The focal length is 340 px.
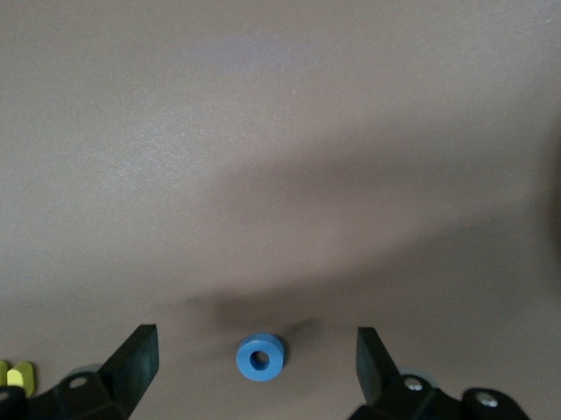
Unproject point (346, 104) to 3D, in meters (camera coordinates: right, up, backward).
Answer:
(0.031, 0.052, -0.164)

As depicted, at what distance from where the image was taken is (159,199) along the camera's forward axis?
0.575 feet

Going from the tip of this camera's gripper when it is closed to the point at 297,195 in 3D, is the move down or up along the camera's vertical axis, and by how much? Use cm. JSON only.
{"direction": "up", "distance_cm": 6.8}

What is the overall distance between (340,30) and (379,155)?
62mm

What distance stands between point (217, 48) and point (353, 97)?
0.070 m

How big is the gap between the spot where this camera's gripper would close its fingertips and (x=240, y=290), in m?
0.027

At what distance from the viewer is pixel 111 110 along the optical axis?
0.170m

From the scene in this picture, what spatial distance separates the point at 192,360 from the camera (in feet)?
0.620

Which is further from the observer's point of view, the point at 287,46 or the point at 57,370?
the point at 57,370

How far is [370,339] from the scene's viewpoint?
13.2 cm

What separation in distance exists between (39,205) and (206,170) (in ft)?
0.305

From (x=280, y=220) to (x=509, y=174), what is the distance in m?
0.116

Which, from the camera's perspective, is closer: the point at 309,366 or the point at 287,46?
the point at 287,46

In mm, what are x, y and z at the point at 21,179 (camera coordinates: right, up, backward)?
(-138, 17, -177)

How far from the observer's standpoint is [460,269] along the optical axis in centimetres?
17.4

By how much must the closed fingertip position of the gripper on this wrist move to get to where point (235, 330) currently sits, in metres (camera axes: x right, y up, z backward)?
(-0.015, -0.005, -0.021)

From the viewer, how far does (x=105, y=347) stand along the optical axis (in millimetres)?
190

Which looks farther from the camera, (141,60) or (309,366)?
(309,366)

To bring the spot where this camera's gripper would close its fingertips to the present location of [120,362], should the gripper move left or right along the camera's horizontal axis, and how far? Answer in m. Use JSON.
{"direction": "left", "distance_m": 0.046}

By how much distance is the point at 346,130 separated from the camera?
0.545 feet

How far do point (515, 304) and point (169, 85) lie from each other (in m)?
0.210

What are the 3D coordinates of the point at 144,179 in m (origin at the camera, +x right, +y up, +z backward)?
(-0.071, 0.016, -0.174)

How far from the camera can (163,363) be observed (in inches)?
7.47

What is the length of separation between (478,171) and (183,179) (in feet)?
0.483

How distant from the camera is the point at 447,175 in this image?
0.548 ft
